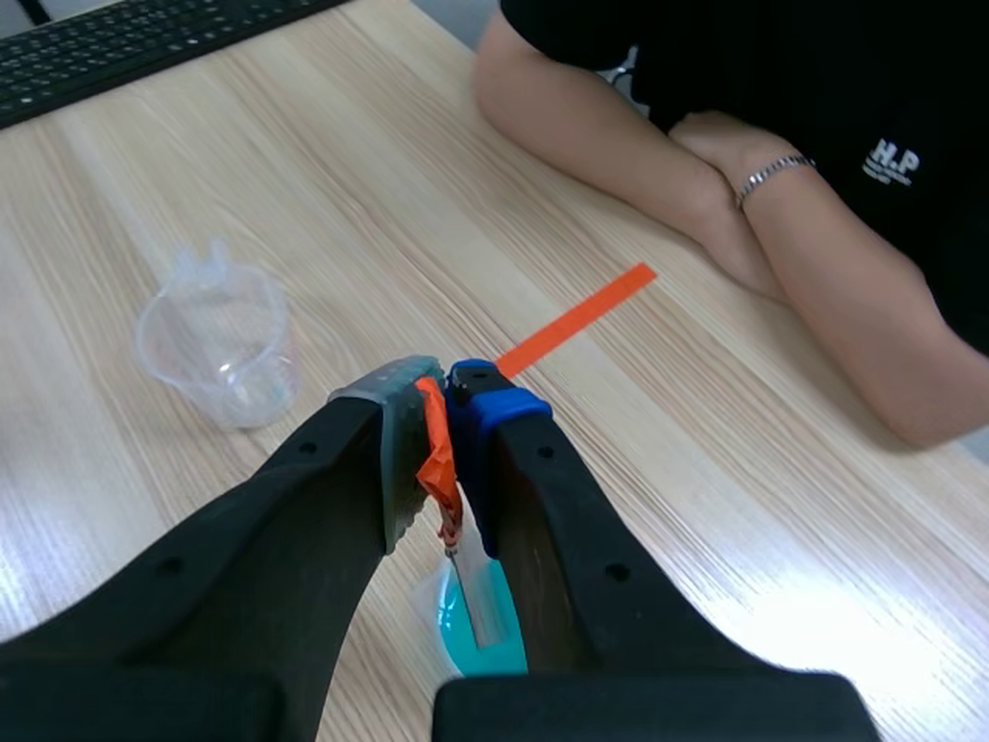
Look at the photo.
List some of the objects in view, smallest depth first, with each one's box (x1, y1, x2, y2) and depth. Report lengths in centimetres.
silver bracelet: [736, 155, 816, 209]; 46.3 cm
clear plastic cup: [136, 241, 298, 428]; 47.3 cm
orange strip: [496, 263, 657, 379]; 48.5 cm
black keyboard: [0, 0, 345, 128]; 61.4 cm

